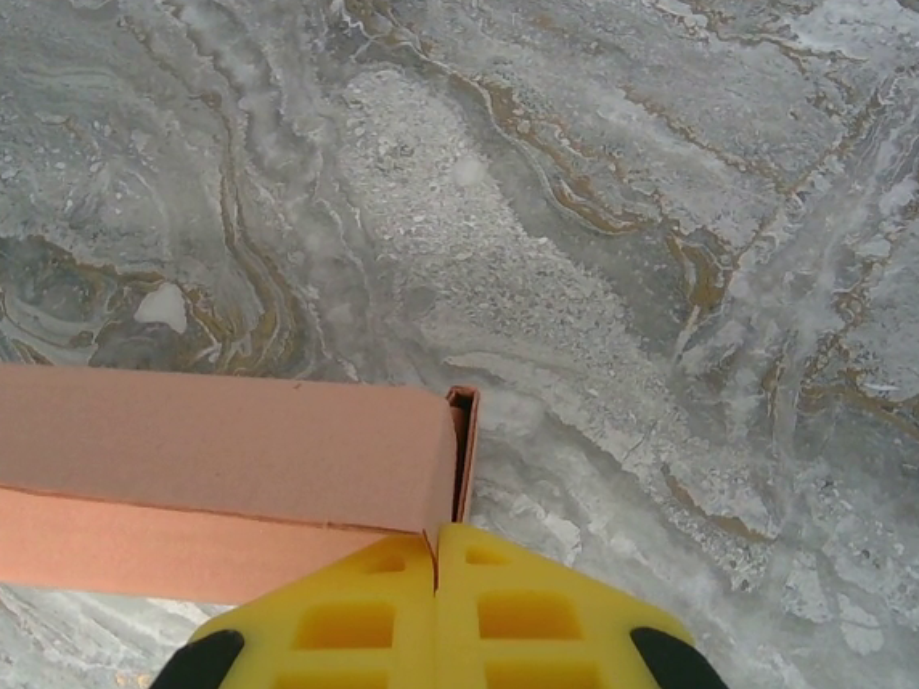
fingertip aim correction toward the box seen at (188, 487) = left by 3.7 cm / up by 1.0 cm
